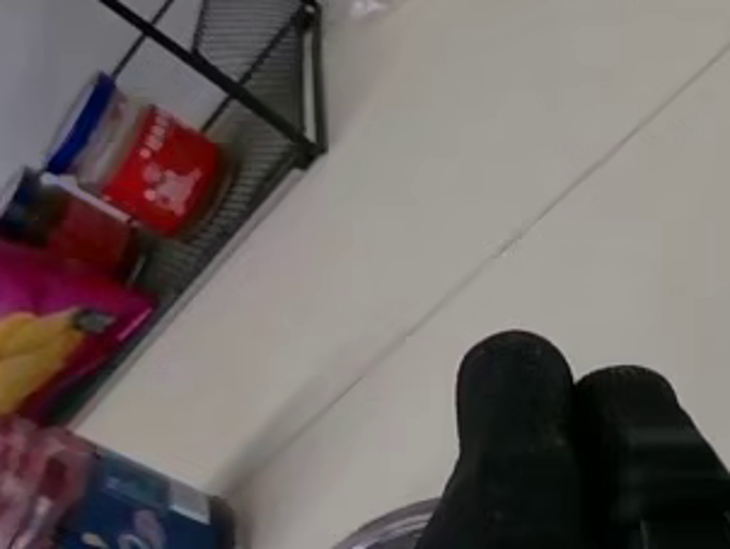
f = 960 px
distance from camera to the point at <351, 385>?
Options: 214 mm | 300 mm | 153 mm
300 mm
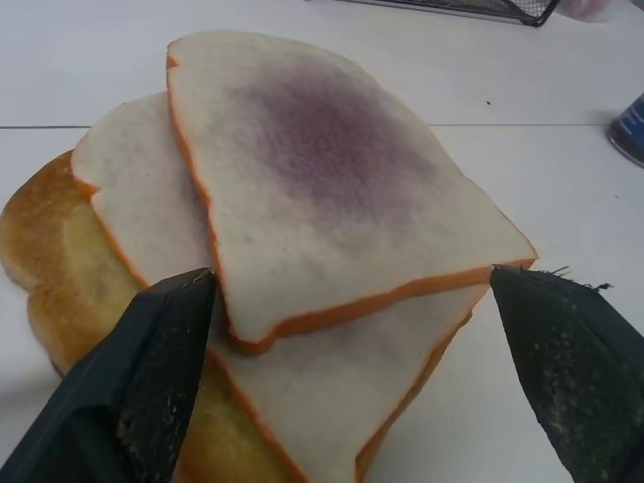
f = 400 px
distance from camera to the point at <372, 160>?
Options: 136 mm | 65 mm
136 mm
